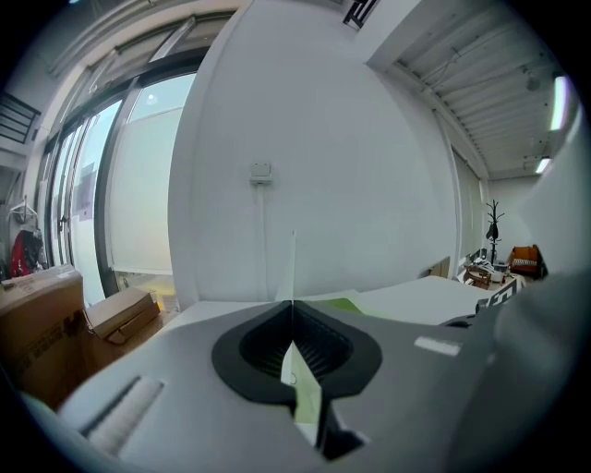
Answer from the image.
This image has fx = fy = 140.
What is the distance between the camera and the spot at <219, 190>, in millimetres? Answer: approx. 481 millimetres
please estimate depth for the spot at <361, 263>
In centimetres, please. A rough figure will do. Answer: approx. 63 centimetres
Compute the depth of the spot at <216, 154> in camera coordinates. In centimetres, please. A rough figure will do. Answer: approx. 47 centimetres
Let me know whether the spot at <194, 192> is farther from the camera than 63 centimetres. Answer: no
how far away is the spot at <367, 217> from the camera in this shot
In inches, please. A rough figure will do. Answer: approx. 25 inches
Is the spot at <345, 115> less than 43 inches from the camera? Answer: yes
